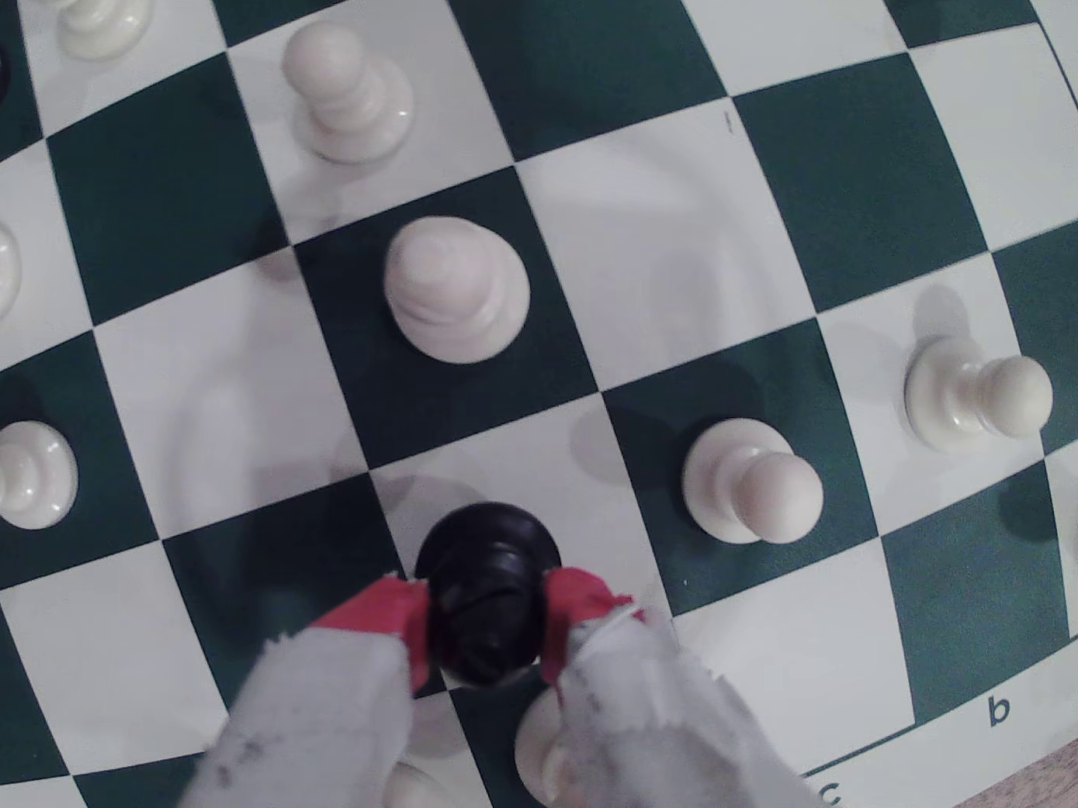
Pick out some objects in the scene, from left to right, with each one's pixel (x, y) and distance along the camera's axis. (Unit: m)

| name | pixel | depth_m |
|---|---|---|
| white chess piece | [359, 103] | 0.130 |
| white chess piece | [459, 292] | 0.118 |
| white chess piece | [743, 482] | 0.118 |
| white chess piece | [956, 399] | 0.129 |

